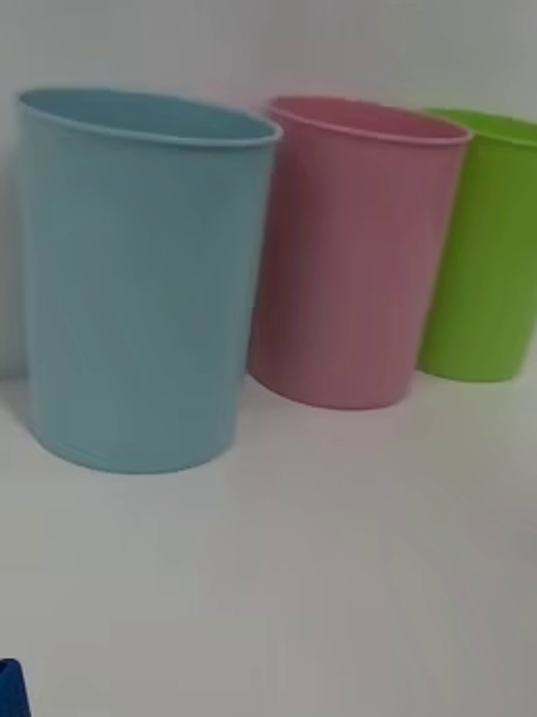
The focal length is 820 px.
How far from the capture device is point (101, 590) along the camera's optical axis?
453mm

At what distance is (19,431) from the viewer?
59.5 centimetres

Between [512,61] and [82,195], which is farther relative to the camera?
[512,61]

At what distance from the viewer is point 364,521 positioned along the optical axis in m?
0.538

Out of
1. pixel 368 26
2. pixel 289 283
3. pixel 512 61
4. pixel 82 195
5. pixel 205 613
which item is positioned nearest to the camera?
pixel 205 613

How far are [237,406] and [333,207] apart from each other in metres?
0.163

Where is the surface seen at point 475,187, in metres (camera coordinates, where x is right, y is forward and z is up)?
(0.174, 0.691, 0.142)

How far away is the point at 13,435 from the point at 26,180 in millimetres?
179

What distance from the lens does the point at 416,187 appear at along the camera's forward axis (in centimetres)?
61.1

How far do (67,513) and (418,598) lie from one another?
0.221 m

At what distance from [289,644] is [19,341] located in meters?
0.352

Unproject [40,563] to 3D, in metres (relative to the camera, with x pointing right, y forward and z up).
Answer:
(-0.129, 0.468, -0.117)

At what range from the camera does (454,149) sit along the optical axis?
0.615m

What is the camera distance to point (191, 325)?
52.7 cm

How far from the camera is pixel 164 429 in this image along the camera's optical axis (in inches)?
21.68

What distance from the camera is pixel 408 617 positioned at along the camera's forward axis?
17.84 inches

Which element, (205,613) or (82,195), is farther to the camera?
(82,195)

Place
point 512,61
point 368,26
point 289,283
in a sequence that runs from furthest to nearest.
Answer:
point 512,61 → point 368,26 → point 289,283

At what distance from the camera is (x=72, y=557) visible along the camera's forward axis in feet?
1.558

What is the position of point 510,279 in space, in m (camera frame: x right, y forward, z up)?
(0.215, 0.723, 0.070)

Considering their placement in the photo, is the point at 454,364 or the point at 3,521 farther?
the point at 454,364

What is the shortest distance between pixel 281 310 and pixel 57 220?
219 mm

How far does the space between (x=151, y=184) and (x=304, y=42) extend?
287 mm
